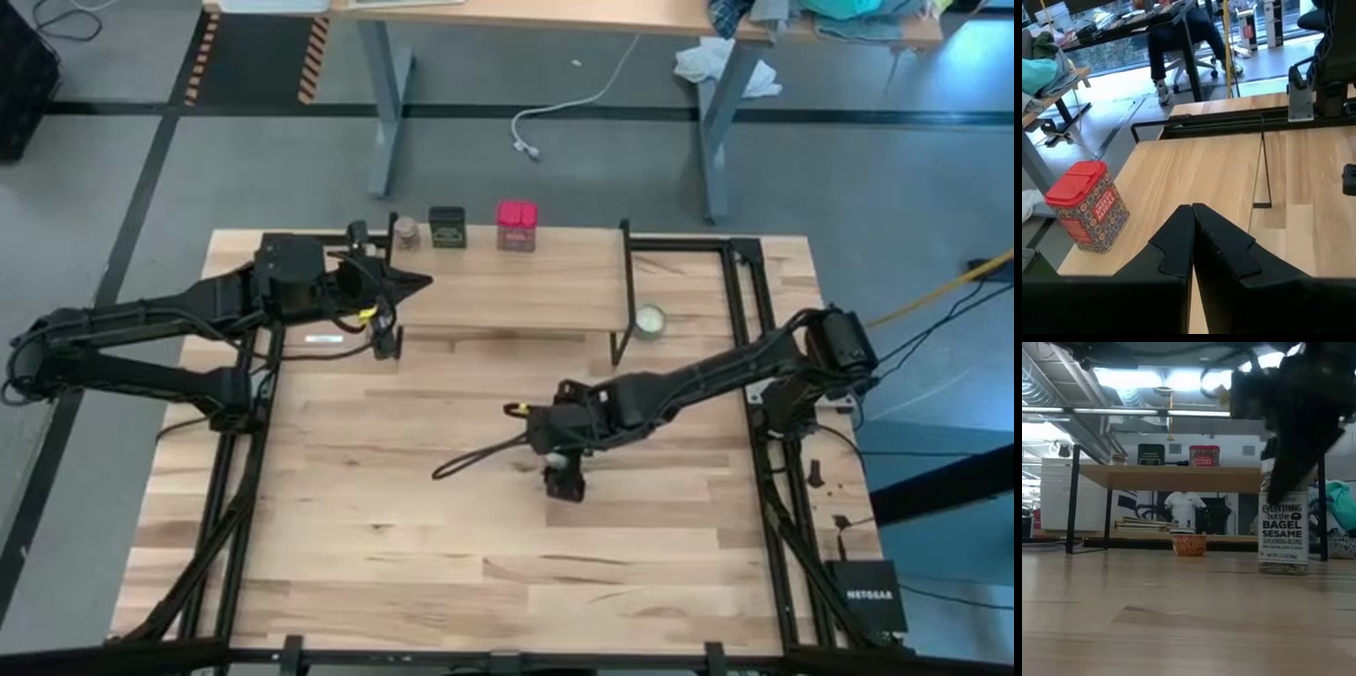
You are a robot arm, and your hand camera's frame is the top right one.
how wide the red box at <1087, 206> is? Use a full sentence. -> The true width of the red box at <1087, 206> is 7 cm.
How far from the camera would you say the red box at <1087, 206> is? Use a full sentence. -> The depth of the red box at <1087, 206> is 30 cm.
